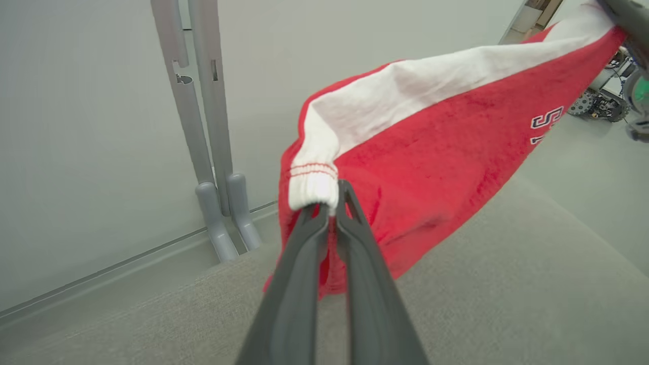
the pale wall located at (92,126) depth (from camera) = 13.7 inches
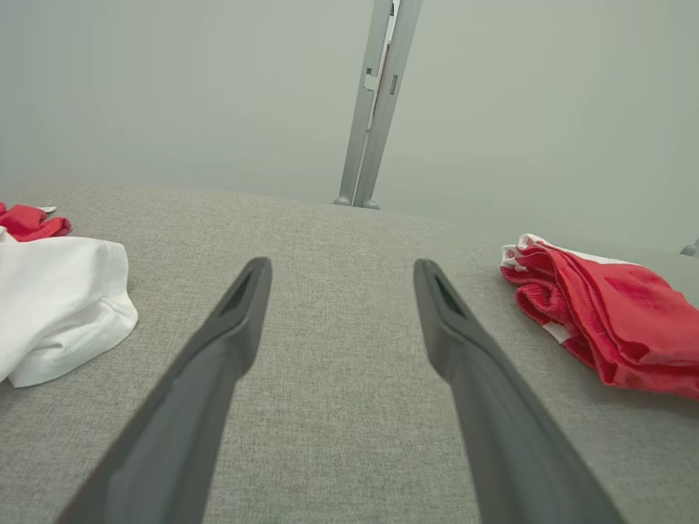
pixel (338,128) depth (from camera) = 28.0 inches
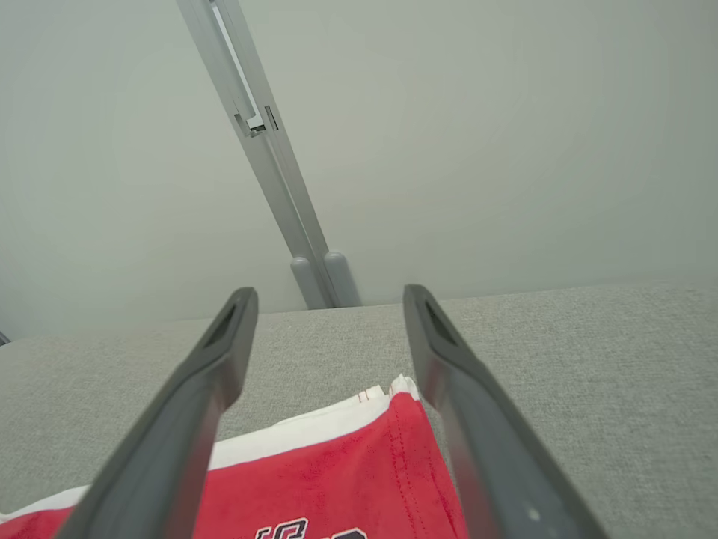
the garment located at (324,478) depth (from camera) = 7.8 inches
